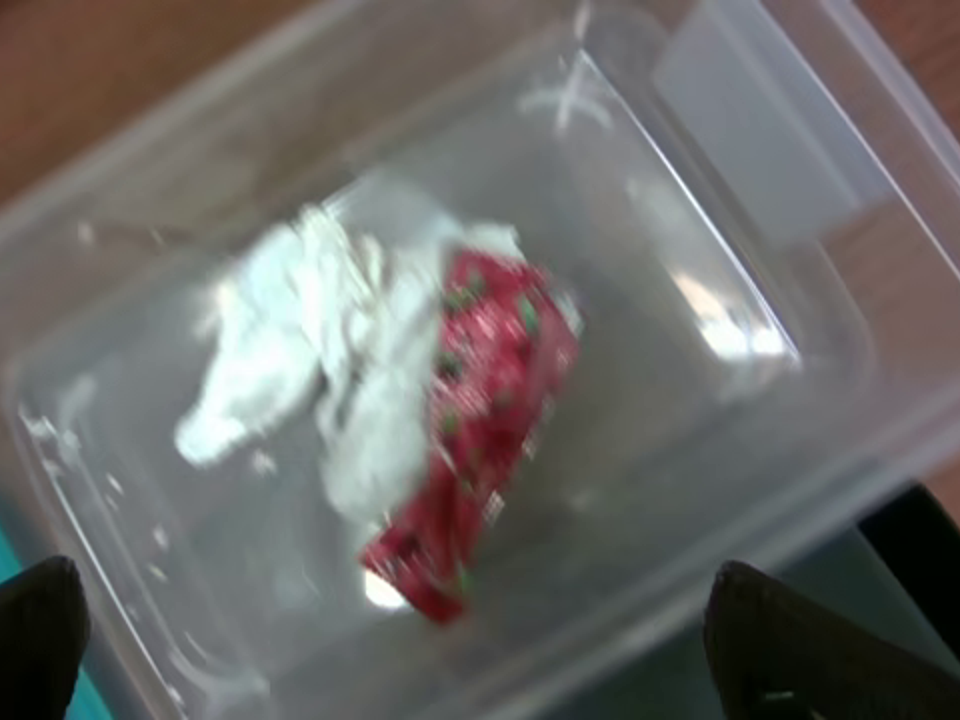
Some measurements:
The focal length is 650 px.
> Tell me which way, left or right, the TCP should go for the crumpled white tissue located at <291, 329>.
Left
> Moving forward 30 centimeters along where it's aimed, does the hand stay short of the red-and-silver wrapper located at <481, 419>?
No
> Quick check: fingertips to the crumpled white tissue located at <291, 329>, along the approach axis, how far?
About 0.150 meters
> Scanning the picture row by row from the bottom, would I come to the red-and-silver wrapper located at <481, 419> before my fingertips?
No
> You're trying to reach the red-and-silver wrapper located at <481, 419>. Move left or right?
Right
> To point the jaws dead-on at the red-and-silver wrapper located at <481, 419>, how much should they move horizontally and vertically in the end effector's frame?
0.030 meters to the right, then 0.041 meters down
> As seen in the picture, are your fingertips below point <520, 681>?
No
